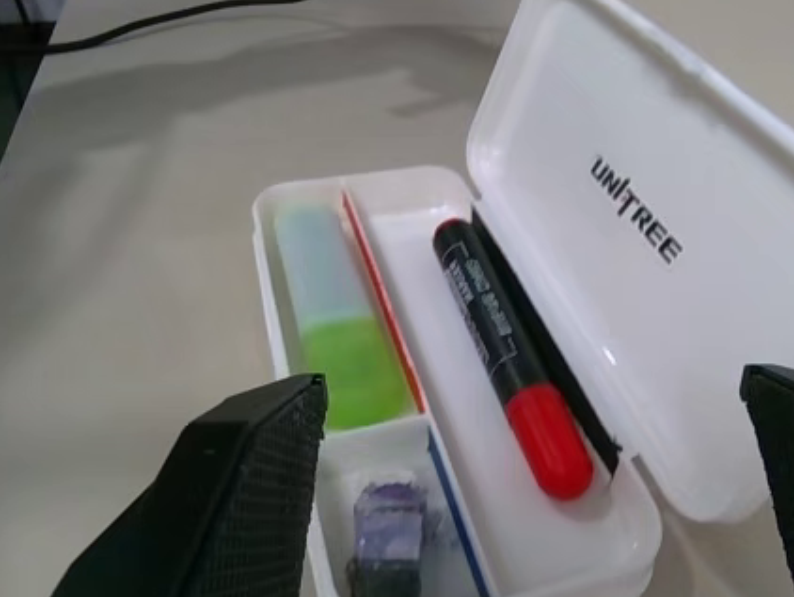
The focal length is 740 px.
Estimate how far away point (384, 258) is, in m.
0.270
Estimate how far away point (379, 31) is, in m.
0.448
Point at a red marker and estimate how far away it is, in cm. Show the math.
Pixel: (546, 430)
Edge pixels: (488, 370), (533, 350)
Size in pixels = sqrt((533 - 488)^2 + (370 - 350)^2) = 49 px
Actual size: about 1.4 cm
Depth = focal length * actual size / size in pixels = 740 * 1.4 / 49 = 21.1 cm
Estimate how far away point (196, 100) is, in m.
0.368
